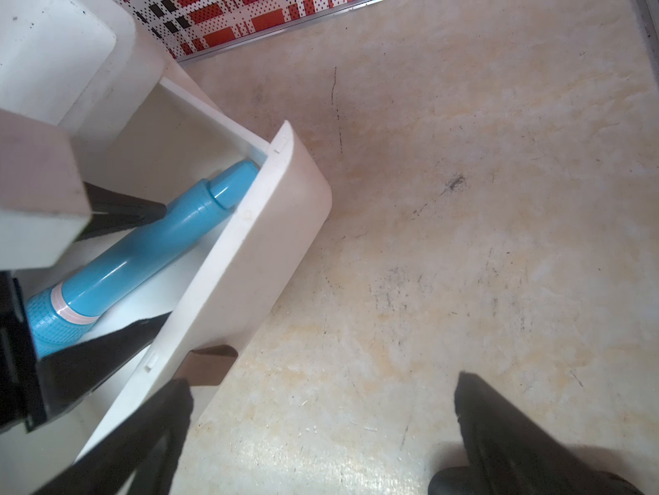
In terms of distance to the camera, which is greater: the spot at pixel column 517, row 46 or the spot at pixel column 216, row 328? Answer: the spot at pixel column 517, row 46
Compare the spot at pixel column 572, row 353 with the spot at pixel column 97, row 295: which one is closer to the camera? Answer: the spot at pixel column 97, row 295
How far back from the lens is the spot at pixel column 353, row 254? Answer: roughly 14.0 inches
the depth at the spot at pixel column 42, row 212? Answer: roughly 2.8 inches
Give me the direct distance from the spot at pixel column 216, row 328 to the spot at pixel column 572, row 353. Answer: roughly 12.6 inches
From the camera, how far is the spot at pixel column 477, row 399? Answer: roughly 3.4 inches
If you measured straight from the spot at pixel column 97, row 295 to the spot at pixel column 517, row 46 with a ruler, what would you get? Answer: roughly 20.8 inches
